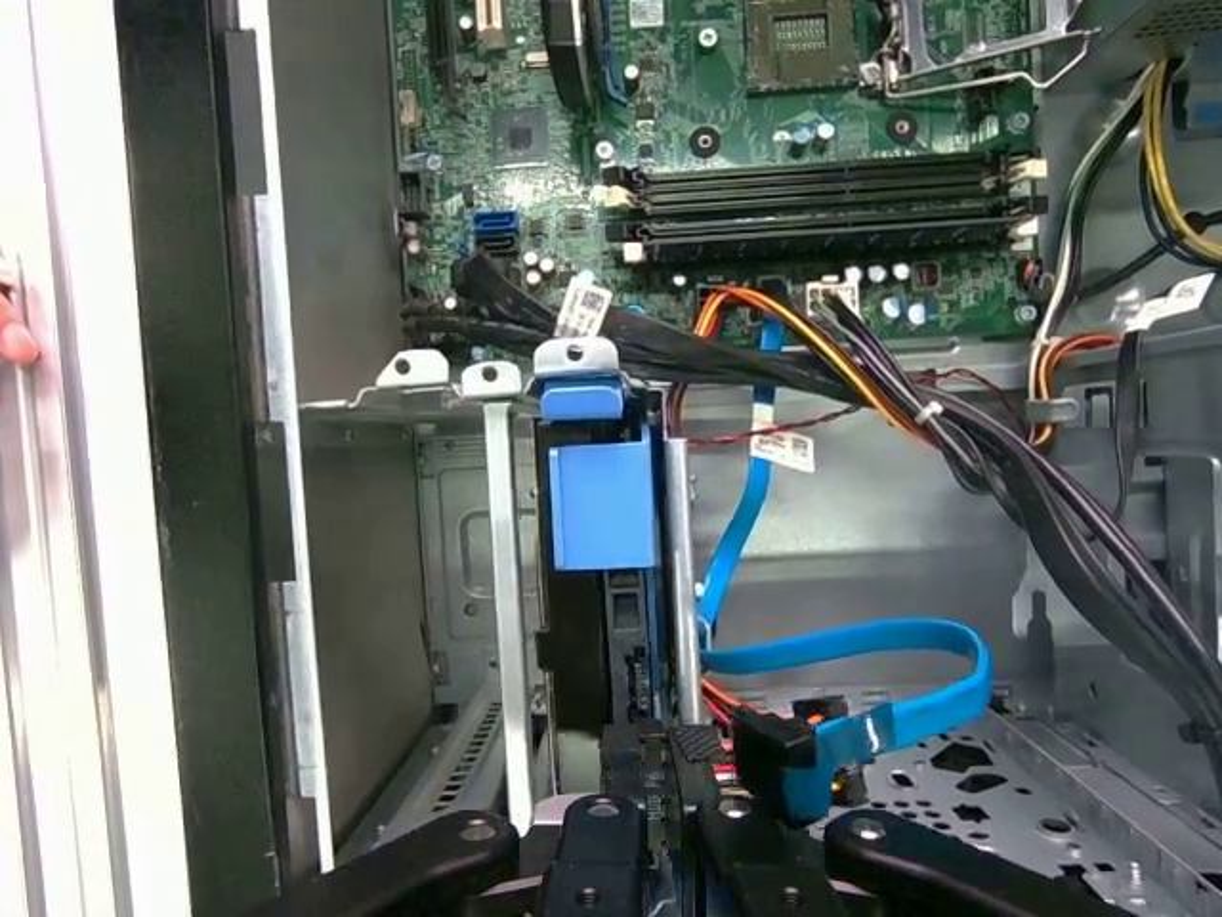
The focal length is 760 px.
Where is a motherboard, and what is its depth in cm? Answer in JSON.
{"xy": [663, 148], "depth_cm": 29.3}
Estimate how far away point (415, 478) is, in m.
0.316
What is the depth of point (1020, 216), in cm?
26.6
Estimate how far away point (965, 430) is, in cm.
23.9
